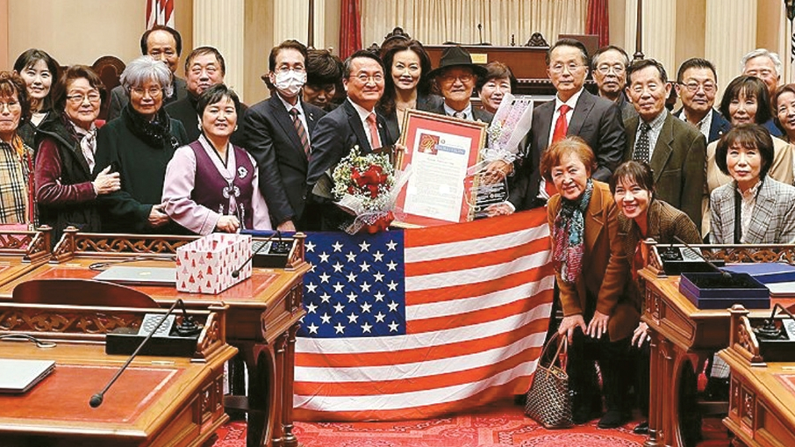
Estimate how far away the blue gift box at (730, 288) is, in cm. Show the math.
Edge pixels: (679, 291), (769, 290)
Real span across the view ≈ 31.4 cm
Span in the image = √((769 - 679)² + (291 - 290)²) = 90 px
Focal length ≈ 1070 px
Depth = focal length · real span / span in the image = 1070 · 31.4 / 90 = 373.3 cm
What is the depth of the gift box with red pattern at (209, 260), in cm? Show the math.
Edge pixels: (176, 264), (252, 264)
Real span across the view ≈ 27.2 cm
Span in the image = 252 - 176 = 76 px
Depth = focal length · real span / span in the image = 1070 · 27.2 / 76 = 382.9 cm
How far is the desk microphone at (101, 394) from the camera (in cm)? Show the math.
Edge pixels: (182, 304), (90, 405)
Real span across the view ≈ 34.5 cm
Span in the image = √((182 - 90)² + (405 - 304)²) = 137 px
Depth = focal length · real span / span in the image = 1070 · 34.5 / 137 = 269.5 cm
